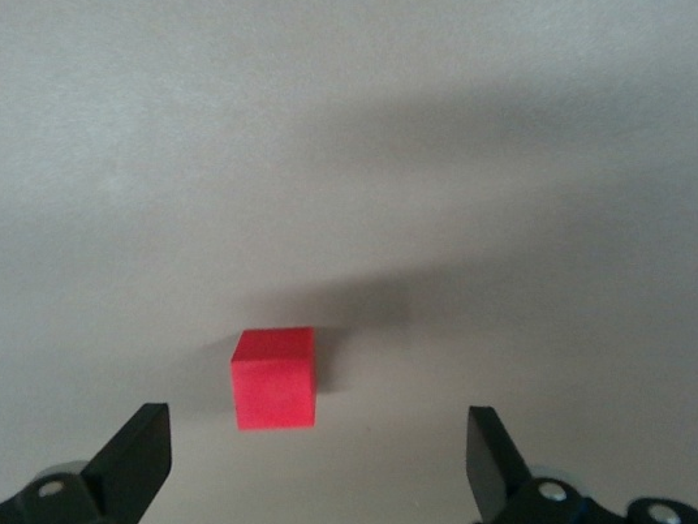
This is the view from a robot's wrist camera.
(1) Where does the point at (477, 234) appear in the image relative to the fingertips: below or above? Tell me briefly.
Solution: In the image, the point at (477, 234) is above the fingertips.
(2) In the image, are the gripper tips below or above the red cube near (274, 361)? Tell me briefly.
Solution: The gripper tips appear below the red cube near (274, 361) in the image.
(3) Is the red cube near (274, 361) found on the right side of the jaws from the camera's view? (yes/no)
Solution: No
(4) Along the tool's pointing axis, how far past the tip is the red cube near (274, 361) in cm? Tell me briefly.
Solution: Roughly 4.1cm ahead of the tips.
